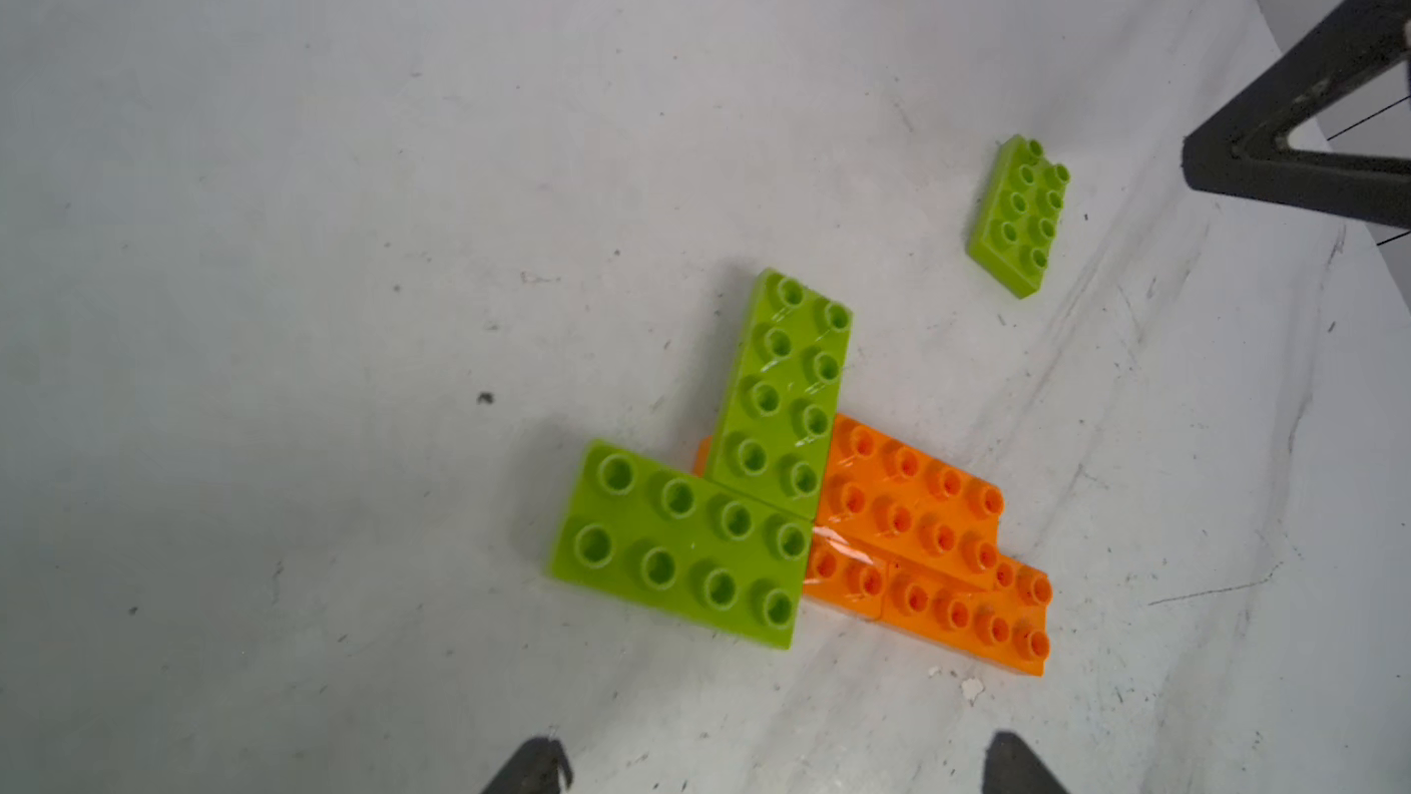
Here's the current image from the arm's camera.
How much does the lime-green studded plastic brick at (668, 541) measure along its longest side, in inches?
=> 2.4in
